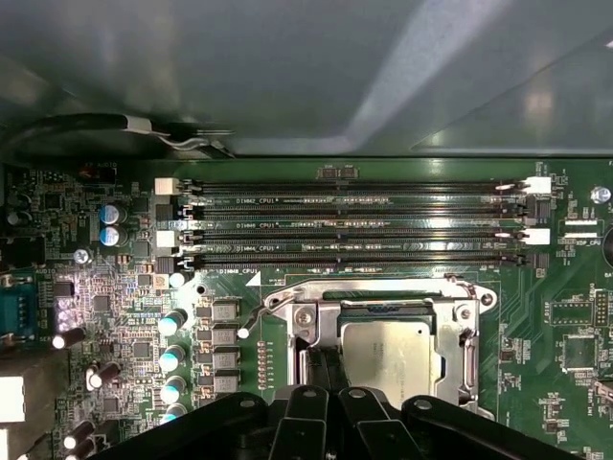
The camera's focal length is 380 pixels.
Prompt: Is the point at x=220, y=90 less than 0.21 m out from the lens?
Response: Yes.

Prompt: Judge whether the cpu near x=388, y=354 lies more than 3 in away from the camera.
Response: Yes.

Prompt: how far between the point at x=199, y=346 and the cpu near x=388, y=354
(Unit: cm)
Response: Roughly 8 cm.

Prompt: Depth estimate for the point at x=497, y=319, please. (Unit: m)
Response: Roughly 0.17 m.

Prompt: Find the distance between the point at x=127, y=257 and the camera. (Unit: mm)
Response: Roughly 165 mm.

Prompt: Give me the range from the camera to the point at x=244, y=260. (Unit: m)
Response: Roughly 0.17 m.

